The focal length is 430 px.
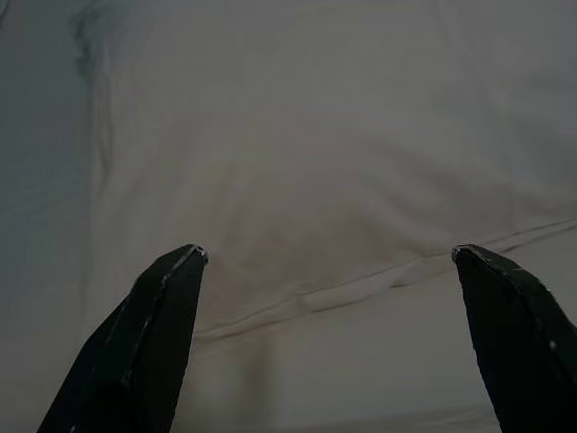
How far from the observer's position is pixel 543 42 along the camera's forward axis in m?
0.31

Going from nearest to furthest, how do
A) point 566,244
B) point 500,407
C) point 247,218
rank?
point 500,407, point 247,218, point 566,244

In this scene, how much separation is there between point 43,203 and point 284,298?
288 millimetres

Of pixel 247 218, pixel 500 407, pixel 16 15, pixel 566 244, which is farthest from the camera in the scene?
pixel 16 15

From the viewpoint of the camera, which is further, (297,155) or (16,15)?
(16,15)

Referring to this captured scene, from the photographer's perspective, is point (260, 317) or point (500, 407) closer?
point (500, 407)

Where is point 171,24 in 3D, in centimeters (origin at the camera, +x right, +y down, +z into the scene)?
(-9.4, -15.5, 34.4)

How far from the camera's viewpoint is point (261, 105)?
0.956ft

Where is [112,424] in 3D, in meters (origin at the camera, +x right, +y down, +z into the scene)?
(-0.028, 0.032, 0.067)

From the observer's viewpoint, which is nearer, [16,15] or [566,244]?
[566,244]

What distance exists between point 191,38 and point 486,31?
0.22 m

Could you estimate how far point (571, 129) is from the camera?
28.6 cm

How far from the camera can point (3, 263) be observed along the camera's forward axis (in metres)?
0.40

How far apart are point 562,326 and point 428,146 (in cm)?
22.0

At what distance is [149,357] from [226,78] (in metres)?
0.26

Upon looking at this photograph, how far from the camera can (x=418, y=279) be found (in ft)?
1.02

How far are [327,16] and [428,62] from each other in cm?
8.8

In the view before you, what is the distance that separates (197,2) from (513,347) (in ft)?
1.19

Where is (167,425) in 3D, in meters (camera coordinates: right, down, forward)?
(-0.023, 0.040, 0.082)

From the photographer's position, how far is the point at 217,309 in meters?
0.29

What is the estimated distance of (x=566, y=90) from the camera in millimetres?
293

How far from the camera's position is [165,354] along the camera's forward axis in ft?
0.27

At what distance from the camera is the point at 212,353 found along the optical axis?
31.5 centimetres
